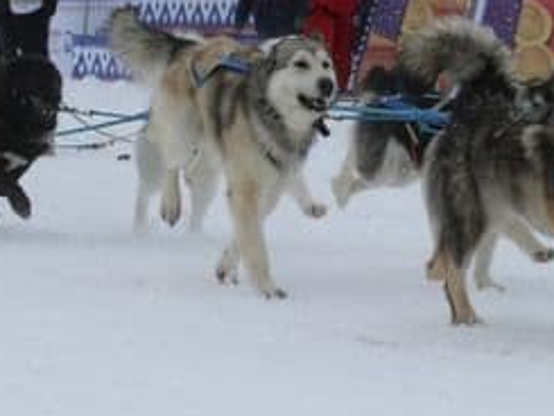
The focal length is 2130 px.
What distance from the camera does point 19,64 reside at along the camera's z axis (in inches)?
325

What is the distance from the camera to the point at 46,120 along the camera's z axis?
817 cm

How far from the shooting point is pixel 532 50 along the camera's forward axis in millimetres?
11556

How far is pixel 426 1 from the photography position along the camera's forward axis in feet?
42.5

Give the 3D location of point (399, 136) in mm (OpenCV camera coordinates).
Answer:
(407, -238, 7113)

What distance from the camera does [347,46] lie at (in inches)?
567

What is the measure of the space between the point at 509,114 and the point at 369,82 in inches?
70.6

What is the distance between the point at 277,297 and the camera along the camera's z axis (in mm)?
6131

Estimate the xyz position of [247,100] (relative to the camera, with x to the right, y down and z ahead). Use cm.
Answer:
(-9, -33, 659)

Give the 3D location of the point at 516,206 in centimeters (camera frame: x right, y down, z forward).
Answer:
(60, 0, 532)

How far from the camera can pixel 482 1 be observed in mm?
11619

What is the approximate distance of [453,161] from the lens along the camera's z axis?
5482 millimetres

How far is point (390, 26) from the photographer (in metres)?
13.1

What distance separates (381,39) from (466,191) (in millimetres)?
7849
